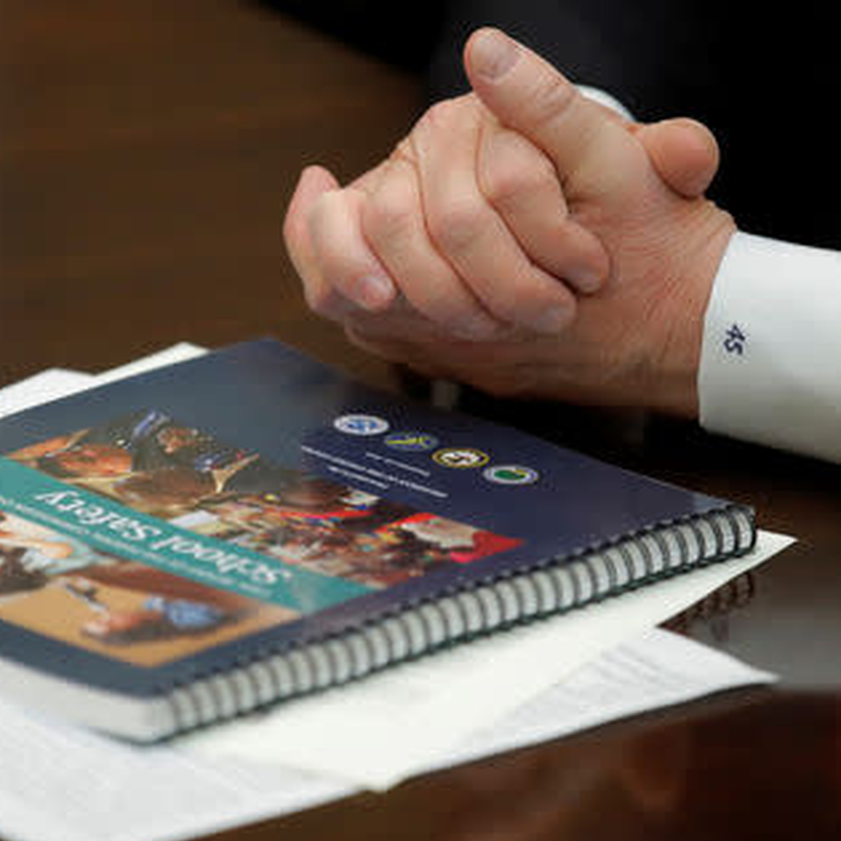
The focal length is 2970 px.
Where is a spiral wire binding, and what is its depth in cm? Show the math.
Location: (460, 615)
Edges: (172, 711), (748, 524)
Size in pixels = sqrt((748 - 172)^2 + (711 - 524)^2) = 606 px
Physical size ≈ 18.8 cm
Distance = focal length * physical size / size in pixels = 2970 * 18.8 / 606 = 92.1 cm
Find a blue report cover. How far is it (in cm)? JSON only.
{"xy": [190, 524], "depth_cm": 97.2}
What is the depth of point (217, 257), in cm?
129.9
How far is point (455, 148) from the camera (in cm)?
112.6
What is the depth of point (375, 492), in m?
1.00
